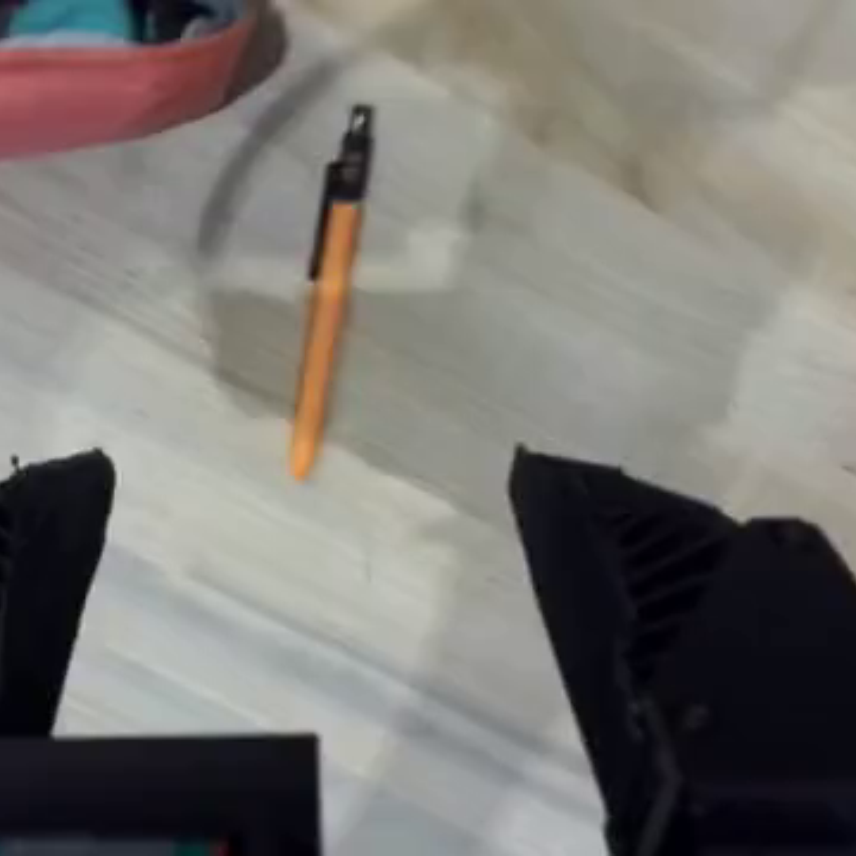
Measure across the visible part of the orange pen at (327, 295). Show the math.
Physical size ≈ 14.4 cm
Edges: (300, 479), (357, 105)
Size in pixels = sqrt((357 - 300)^2 + (479 - 105)^2) = 378 px
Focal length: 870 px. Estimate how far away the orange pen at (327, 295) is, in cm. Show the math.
Distance = focal length * physical size / size in pixels = 870 * 14.4 / 378 = 33.1 cm
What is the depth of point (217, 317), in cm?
33.8
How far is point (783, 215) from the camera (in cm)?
30.3
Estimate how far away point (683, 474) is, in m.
0.342
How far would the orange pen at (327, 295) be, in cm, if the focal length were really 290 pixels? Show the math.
Distance = focal length * physical size / size in pixels = 290 * 14.4 / 378 = 11.0 cm
